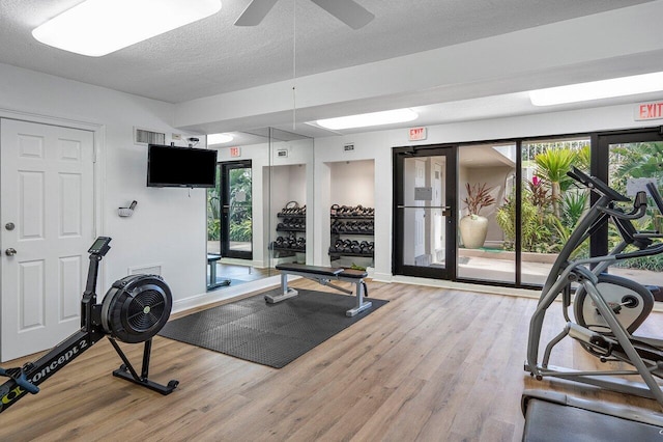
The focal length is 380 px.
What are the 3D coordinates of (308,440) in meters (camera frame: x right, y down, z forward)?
(-0.13, 1.18, 2.07)

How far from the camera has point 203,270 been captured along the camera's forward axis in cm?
493

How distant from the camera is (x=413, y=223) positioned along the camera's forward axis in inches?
241

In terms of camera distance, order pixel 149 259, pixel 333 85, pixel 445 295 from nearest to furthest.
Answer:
pixel 333 85 → pixel 149 259 → pixel 445 295

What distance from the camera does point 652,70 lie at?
8.70 feet

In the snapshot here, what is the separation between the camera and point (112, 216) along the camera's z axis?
3975mm

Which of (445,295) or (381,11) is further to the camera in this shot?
(445,295)

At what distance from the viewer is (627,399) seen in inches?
97.3

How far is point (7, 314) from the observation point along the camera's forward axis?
3236 millimetres

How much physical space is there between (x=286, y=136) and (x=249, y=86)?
2.21m

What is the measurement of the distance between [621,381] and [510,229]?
491 cm

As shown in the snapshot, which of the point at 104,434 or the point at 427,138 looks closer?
the point at 104,434

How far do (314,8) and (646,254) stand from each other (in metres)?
2.62

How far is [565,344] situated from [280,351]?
255cm

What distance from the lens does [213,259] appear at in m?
5.20

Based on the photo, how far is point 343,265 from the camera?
24.0ft

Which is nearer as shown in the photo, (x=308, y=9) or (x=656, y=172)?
(x=308, y=9)

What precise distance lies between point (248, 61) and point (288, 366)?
8.20 ft

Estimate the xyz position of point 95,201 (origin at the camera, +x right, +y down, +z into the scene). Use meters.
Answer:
(-2.36, -0.19, 3.85)

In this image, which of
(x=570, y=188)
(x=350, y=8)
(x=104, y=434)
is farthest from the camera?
(x=570, y=188)

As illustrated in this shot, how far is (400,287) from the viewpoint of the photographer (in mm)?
5750

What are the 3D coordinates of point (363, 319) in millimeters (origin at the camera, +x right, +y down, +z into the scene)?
(348, 1079, 4234)

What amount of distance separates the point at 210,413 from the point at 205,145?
353cm
